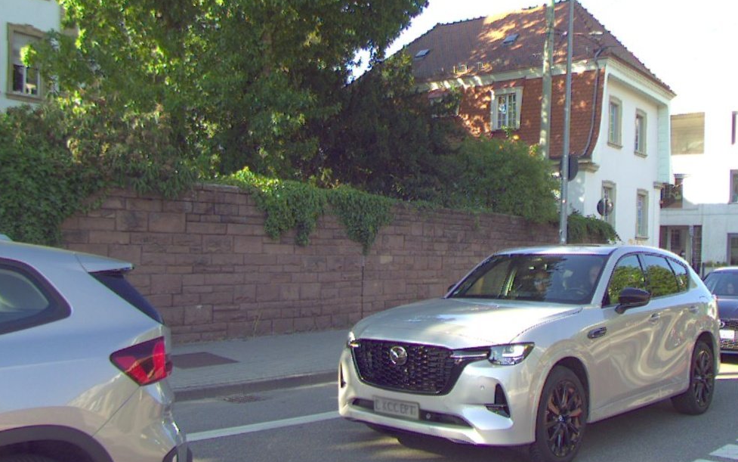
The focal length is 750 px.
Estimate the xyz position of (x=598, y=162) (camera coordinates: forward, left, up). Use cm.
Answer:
(2629, -794, 227)

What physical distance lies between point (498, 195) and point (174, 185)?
39.3 ft

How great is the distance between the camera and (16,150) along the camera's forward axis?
955 centimetres

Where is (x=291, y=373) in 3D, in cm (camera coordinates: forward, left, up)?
(933, 98, -171)

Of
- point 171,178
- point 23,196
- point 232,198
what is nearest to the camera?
point 23,196

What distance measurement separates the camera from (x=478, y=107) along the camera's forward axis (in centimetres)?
2890

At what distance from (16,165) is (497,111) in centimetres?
2126

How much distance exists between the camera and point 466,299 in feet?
21.0

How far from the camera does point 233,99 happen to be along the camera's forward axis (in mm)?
14509

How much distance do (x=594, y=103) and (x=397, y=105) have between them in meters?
10.4

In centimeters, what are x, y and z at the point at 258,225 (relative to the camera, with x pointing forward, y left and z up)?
(1238, 183, 9)

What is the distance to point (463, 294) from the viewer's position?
23.0ft

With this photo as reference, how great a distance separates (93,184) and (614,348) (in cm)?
729

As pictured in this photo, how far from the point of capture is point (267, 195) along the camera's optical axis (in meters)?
12.4

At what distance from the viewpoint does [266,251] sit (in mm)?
12573

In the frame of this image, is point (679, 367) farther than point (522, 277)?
No

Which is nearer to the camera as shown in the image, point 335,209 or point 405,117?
point 335,209

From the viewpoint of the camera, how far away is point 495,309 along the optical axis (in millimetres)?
5840

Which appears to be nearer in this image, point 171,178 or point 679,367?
point 679,367

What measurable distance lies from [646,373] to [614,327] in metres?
0.69

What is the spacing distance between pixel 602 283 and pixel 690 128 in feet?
144

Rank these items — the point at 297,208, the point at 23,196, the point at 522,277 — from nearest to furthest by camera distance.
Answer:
the point at 522,277 < the point at 23,196 < the point at 297,208

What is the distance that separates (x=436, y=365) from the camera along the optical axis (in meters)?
5.74
